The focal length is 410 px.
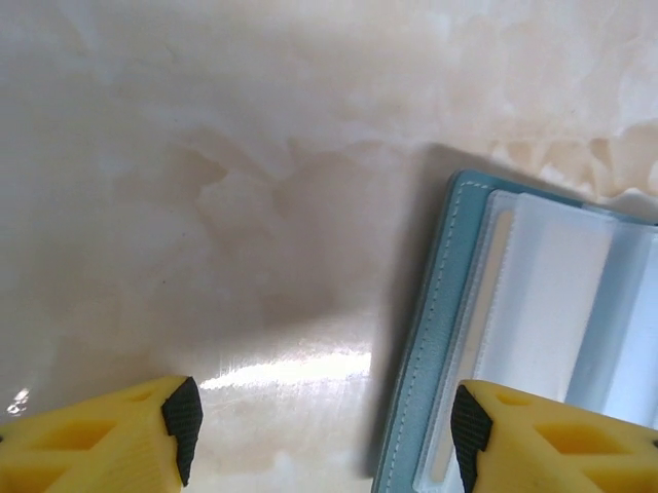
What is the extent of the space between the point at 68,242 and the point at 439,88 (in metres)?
0.100

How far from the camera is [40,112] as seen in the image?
0.080m

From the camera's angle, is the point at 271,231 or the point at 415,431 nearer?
the point at 271,231

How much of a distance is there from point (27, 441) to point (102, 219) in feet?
0.145

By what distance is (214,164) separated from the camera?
0.307ft

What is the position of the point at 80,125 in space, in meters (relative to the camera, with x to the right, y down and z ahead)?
(-0.050, -0.026, 0.083)

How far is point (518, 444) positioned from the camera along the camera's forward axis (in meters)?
0.064

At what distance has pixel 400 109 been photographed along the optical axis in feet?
0.353

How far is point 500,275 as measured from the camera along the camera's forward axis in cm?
12.5

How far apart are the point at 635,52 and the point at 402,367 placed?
0.131 meters

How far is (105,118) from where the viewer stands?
8.4 centimetres

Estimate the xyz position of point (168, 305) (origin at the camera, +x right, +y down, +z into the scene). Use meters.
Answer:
(-0.037, 0.013, 0.096)

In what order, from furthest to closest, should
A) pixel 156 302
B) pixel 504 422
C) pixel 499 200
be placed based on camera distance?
pixel 499 200, pixel 156 302, pixel 504 422

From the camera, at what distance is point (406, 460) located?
0.412ft

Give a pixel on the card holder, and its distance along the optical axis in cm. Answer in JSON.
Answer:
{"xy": [536, 339], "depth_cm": 13.7}

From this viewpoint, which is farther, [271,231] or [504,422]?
[271,231]

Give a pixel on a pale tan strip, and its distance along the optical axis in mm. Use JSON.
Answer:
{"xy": [492, 273], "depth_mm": 124}

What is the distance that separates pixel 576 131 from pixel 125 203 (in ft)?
0.451

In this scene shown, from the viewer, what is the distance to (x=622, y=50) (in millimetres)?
132
